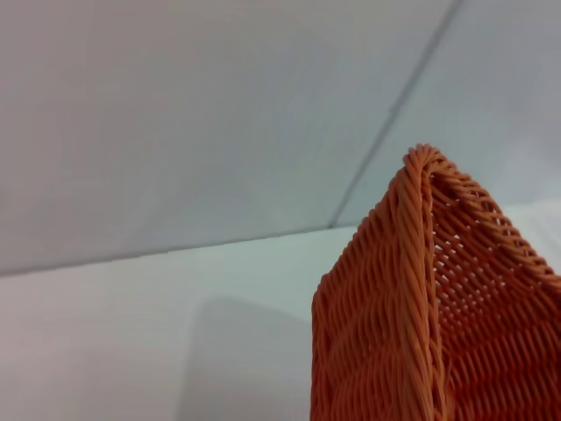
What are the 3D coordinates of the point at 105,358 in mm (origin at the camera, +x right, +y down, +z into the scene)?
(-124, 107, 395)

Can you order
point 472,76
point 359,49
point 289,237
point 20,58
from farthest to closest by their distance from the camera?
1. point 289,237
2. point 472,76
3. point 359,49
4. point 20,58

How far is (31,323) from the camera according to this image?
396 millimetres

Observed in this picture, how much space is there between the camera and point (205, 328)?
0.439m

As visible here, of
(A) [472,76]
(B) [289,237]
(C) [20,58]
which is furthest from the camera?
(B) [289,237]

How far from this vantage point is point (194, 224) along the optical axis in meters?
0.461

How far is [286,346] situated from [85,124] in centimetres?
23.9

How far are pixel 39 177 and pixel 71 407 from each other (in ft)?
0.507

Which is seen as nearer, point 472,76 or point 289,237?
point 472,76

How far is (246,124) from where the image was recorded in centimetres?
38.8

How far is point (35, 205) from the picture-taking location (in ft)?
1.193

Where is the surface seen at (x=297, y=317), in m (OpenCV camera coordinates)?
(0.020, 0.093, 0.474)

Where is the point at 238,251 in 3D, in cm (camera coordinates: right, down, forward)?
(-3.4, 3.7, 51.4)

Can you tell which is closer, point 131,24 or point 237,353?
point 131,24

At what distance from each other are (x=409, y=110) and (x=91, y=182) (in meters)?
0.268

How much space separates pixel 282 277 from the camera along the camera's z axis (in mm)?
506

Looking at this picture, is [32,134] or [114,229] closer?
[32,134]

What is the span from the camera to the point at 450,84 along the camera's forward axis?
1.507ft

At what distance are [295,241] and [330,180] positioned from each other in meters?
0.085

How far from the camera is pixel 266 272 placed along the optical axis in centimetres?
50.5

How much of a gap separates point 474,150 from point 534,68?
104mm

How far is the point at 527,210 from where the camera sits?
2.598ft

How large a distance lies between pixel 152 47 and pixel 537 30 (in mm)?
328
